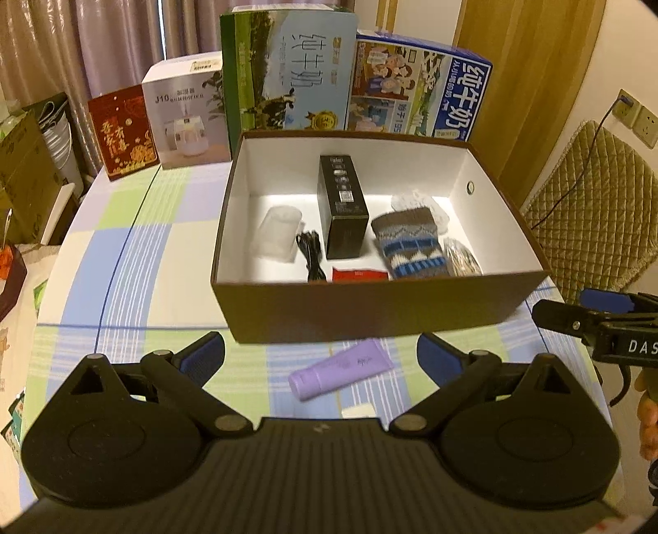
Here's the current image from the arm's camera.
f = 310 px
Question: depth from camera for the spot at (550,320)
Give it in centimetres.
Answer: Approx. 15 centimetres.

Question: how far away is the spot at (197,71) from the camera in this shot
Give it in centimetres.
Answer: Approx. 38 centimetres.

Question: The spot at (197,71) is how far from the spot at (344,309) in centimetres?
Answer: Approx. 41 centimetres.

Question: The spot at (255,15) — depth in centimetres?
Answer: Approx. 32 centimetres.

Question: What distance is the spot at (235,109) from the camera at in centimetres?
Answer: Approx. 44 centimetres.

